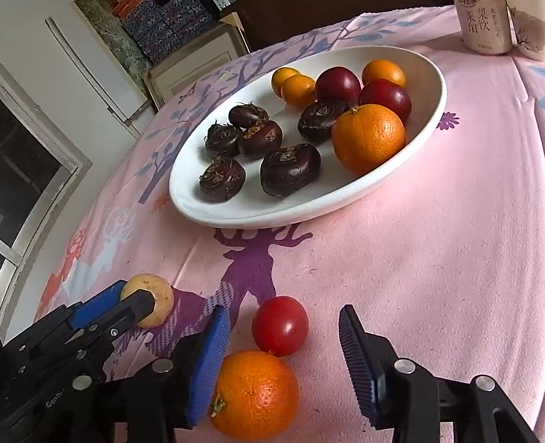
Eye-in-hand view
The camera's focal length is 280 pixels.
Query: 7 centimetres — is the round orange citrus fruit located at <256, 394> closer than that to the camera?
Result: No
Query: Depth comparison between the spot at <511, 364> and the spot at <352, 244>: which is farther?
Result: The spot at <352, 244>
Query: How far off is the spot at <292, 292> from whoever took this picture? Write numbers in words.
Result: Sixteen centimetres
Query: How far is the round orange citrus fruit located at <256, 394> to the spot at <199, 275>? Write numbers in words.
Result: Thirteen centimetres
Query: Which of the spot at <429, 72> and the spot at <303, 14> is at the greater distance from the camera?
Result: The spot at <303, 14>
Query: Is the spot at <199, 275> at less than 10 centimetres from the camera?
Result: No
